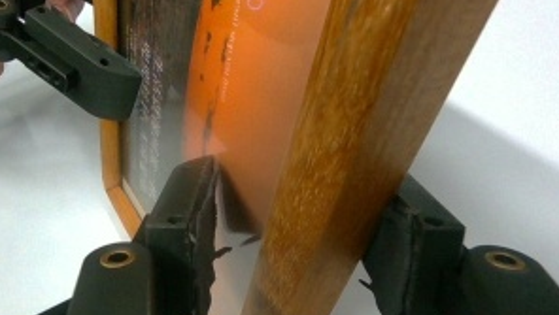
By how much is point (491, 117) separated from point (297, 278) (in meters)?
0.15

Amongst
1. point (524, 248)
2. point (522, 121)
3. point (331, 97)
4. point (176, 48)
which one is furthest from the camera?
point (522, 121)

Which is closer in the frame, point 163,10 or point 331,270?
point 331,270

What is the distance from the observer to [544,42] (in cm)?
21.3

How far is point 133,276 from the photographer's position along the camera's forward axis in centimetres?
6.1

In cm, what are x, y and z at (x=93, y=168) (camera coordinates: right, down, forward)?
(-10.0, 0.6, 21.3)

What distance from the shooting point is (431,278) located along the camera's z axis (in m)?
0.07

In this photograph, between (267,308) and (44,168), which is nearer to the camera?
(267,308)

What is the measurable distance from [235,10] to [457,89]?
15.0cm

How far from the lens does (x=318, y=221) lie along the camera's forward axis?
0.229 ft

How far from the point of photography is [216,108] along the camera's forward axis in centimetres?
9.8

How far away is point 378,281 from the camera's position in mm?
83

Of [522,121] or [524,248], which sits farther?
[522,121]

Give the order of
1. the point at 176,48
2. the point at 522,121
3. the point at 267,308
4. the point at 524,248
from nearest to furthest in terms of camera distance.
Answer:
the point at 267,308
the point at 176,48
the point at 524,248
the point at 522,121

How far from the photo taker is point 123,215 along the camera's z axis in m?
0.19

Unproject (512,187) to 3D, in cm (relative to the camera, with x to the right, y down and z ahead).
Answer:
(9.0, 1.2, 16.7)

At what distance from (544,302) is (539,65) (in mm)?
179

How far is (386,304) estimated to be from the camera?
0.08 m

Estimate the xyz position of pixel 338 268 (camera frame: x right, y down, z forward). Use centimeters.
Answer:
(1.2, 2.3, 8.4)

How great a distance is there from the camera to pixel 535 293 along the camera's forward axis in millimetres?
61

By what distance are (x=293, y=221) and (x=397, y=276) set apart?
0.02m

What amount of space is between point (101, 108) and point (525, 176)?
163 millimetres
